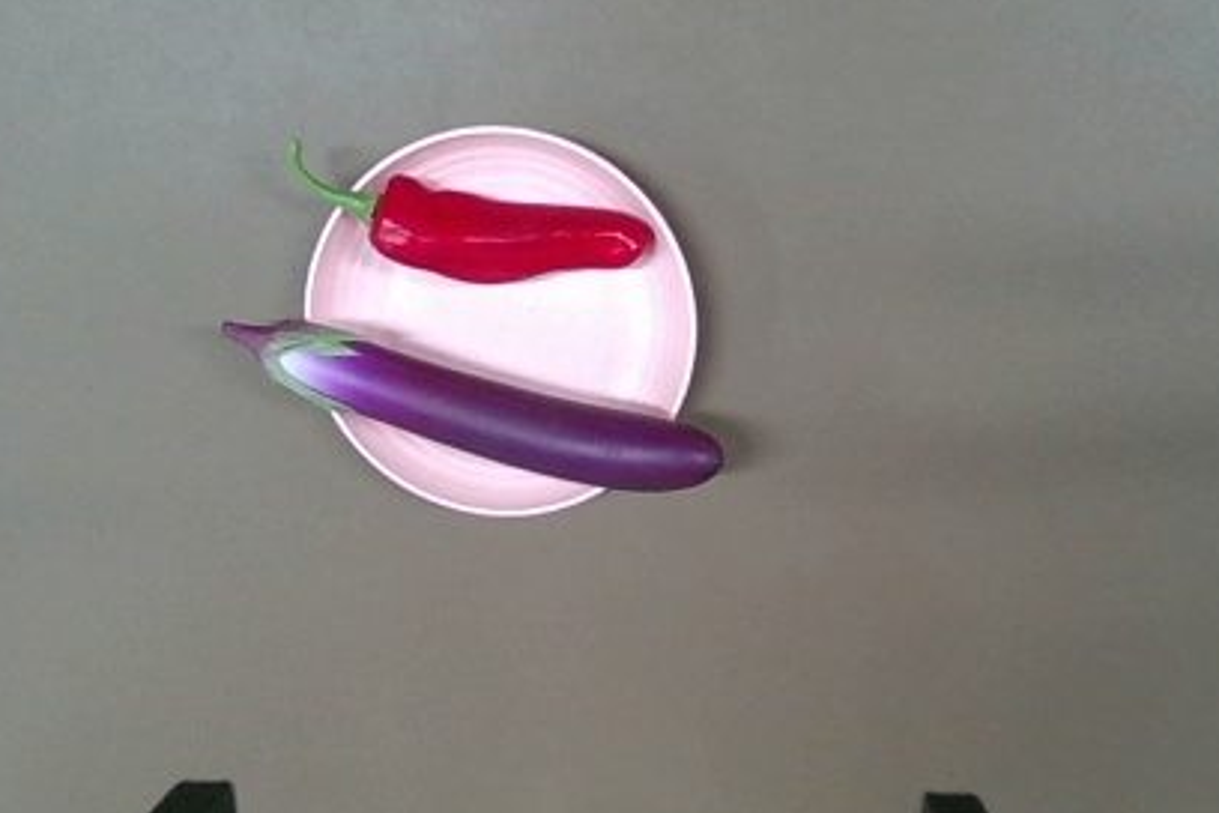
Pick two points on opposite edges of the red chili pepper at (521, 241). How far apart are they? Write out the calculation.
Actual size ~ 14.9 cm
Endpoints: (326, 199), (629, 265)
Apparent size = sqrt((629 - 326)**2 + (265 - 199)**2) = 310 px
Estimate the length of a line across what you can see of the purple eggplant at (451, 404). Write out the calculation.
Actual size ~ 22.6 cm
Endpoints: (253, 350), (708, 475)
Apparent size = sqrt((708 - 253)**2 + (475 - 350)**2) = 472 px
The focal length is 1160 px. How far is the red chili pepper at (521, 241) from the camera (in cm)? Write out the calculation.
Distance = focal length * actual size / apparent size = 1160 * 14.9 / 310 = 55.8 cm
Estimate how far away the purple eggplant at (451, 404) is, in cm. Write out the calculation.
Distance = focal length * actual size / apparent size = 1160 * 22.6 / 472 = 55.5 cm
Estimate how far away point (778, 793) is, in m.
0.66
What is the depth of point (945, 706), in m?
0.65
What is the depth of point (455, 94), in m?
0.58
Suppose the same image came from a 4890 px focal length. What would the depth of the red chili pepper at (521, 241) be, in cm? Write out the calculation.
Distance = focal length * actual size / apparent size = 4890 * 14.9 / 310 = 235.0 cm
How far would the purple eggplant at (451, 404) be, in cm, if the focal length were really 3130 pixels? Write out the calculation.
Distance = focal length * actual size / apparent size = 3130 * 22.6 / 472 = 149.9 cm
